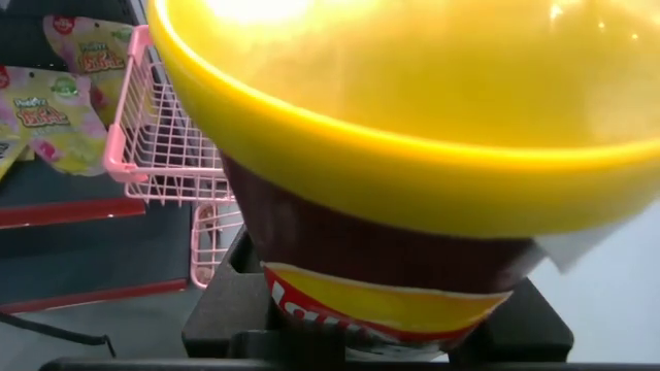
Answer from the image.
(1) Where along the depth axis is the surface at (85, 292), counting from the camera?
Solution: It's about 918 millimeters away.
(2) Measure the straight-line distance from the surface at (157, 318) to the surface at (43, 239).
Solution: Looks like 387 millimeters.
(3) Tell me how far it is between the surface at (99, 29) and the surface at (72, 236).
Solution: ~647 millimeters
